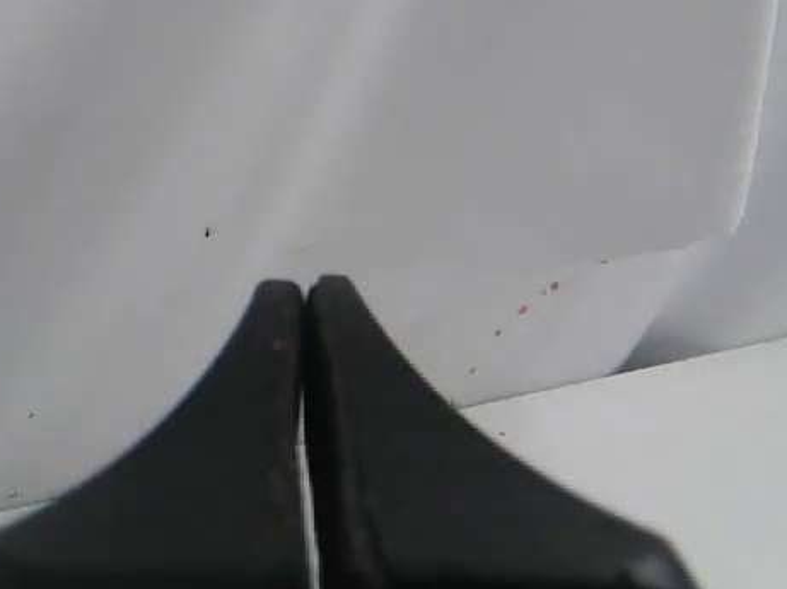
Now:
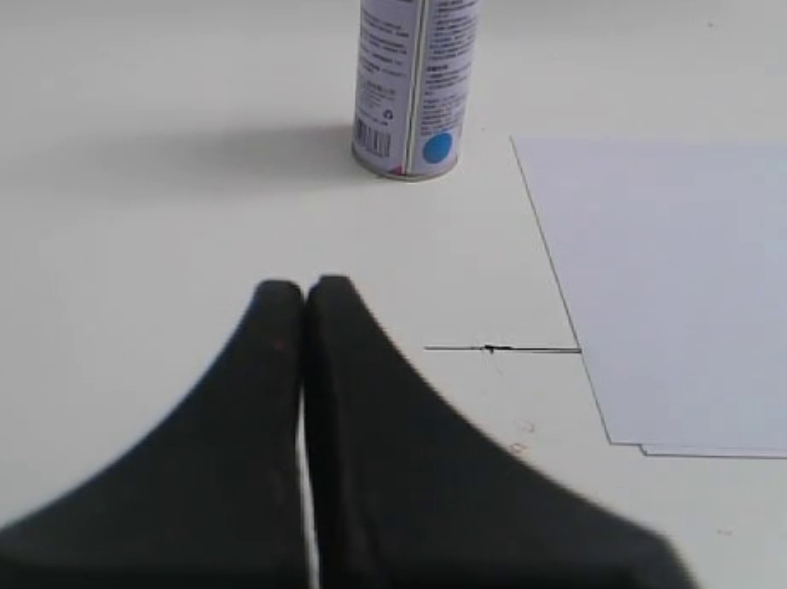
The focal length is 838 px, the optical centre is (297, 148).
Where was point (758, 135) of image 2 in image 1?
out of view
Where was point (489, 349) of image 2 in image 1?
out of view
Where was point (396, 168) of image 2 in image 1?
out of view
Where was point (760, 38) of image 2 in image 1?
hidden
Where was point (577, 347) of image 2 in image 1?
out of view
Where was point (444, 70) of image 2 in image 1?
out of view
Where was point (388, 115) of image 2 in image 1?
out of view
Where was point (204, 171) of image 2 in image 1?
out of view
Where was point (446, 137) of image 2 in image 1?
out of view
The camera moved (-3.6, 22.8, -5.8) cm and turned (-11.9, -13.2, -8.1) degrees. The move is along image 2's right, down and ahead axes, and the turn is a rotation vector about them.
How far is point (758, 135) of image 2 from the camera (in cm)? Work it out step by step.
Same point in image 1: out of view, so can't triangulate
Depth ≈ 49.1 cm
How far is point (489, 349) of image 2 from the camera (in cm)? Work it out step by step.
Same point in image 1: out of view, so can't triangulate
Depth ≈ 35.4 cm
